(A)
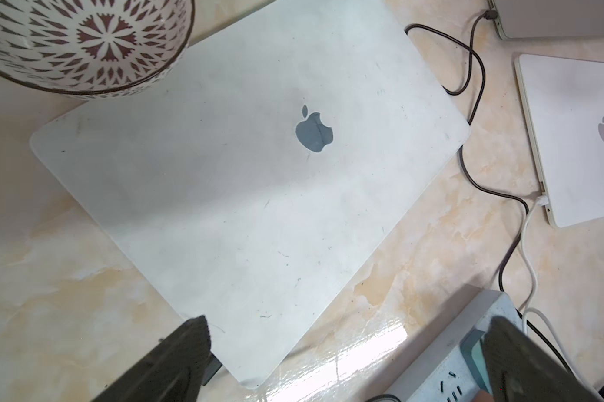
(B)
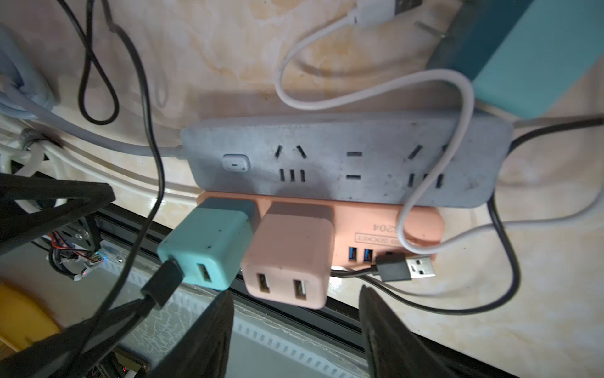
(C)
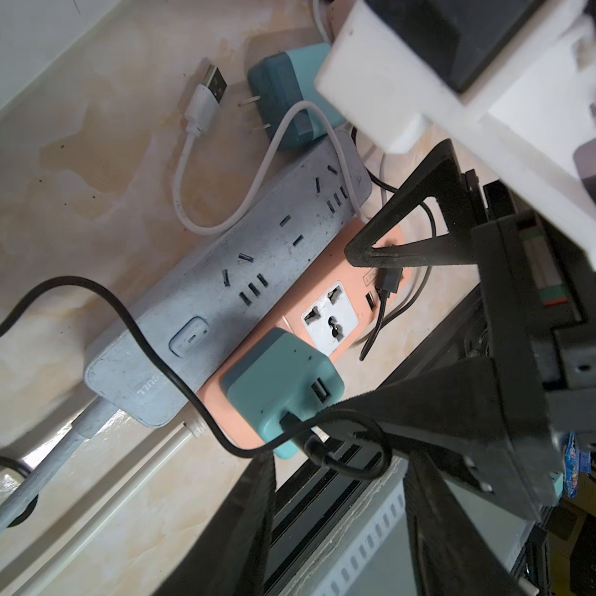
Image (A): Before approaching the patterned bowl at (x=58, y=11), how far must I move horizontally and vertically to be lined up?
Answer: 17.8 centimeters left / 9.1 centimeters up
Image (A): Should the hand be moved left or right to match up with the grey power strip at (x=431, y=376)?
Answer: right
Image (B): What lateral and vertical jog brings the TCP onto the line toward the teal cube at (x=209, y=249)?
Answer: 4.5 centimeters left / 1.1 centimeters up
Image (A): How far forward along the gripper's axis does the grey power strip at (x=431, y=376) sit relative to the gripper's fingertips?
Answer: 7.9 centimeters
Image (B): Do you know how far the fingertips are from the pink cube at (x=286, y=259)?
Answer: 1.9 centimeters
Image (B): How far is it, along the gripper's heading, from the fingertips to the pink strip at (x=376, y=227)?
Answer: 4.0 centimeters
